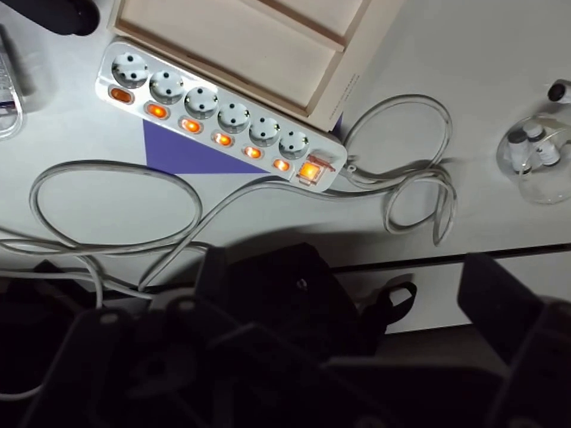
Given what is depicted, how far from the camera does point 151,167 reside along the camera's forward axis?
574 mm

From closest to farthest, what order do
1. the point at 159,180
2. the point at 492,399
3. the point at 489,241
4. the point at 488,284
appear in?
the point at 492,399, the point at 488,284, the point at 159,180, the point at 489,241

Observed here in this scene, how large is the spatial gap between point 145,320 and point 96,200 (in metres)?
0.519

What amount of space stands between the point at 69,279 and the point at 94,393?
2.063ft

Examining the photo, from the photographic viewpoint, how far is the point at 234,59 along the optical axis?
1.704 ft

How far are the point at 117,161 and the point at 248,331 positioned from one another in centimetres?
51.9

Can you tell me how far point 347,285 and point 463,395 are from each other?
661 millimetres

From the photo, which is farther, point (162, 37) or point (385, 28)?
point (385, 28)

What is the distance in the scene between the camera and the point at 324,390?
0.077 meters

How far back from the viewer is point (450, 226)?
68.4 centimetres

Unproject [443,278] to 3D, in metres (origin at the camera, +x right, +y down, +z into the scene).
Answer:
(0.274, 0.112, 0.773)

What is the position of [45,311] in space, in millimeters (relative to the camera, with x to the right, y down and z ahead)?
(-346, 140, 612)

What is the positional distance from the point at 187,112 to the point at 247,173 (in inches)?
5.18

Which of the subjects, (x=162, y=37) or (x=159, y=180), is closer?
(x=162, y=37)

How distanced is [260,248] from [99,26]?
0.369 meters

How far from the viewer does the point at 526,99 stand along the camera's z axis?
2.046 ft

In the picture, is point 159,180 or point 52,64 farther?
point 159,180

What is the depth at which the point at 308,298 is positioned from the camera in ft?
2.013

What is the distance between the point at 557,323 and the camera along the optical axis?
4.47 inches

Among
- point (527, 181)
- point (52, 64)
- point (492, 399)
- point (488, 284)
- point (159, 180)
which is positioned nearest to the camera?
point (492, 399)

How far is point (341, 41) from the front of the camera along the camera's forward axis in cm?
52.8

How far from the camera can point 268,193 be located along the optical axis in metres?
0.627

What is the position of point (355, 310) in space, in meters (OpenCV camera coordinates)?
(0.101, 0.141, 0.641)
